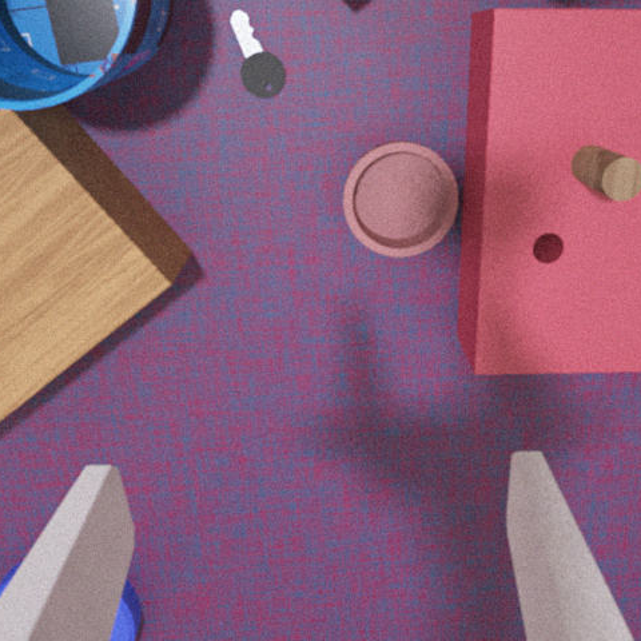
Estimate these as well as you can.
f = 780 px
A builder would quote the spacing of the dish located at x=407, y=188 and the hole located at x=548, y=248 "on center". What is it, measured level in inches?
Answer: around 3 inches
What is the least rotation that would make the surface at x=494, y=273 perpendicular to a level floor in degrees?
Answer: around 90 deg
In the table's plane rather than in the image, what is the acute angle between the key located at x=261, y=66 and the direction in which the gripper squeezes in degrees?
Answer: around 62 deg
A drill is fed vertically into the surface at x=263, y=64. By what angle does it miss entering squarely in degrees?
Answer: around 0 deg
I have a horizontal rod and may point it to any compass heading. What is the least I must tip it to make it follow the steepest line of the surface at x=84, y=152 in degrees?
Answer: around 90 deg
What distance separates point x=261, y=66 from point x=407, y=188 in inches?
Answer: around 4 inches
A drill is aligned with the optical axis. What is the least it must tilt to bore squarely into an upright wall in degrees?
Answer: around 71 deg
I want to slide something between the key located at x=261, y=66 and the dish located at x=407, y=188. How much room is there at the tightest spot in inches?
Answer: around 2 inches
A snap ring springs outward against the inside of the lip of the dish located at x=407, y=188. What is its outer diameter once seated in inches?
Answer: around 2 inches
